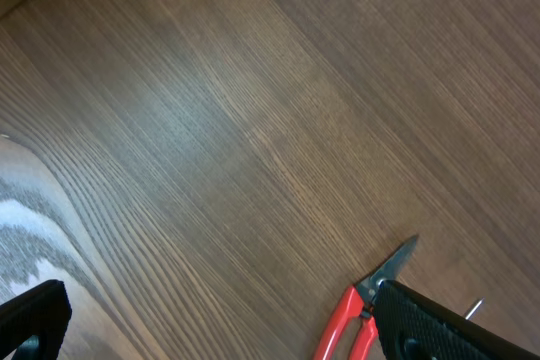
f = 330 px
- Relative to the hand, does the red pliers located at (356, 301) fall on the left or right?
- Right.
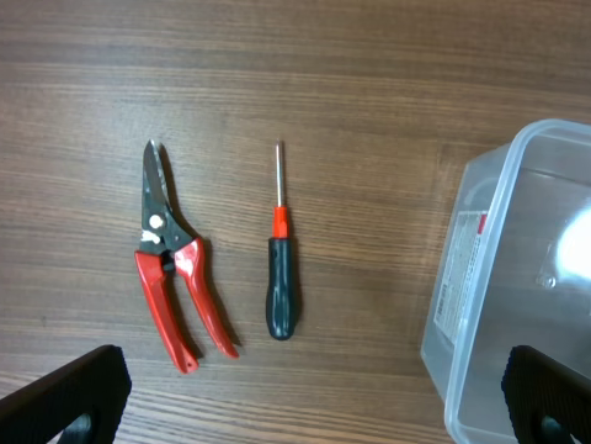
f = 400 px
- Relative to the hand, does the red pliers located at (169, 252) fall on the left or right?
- Left.
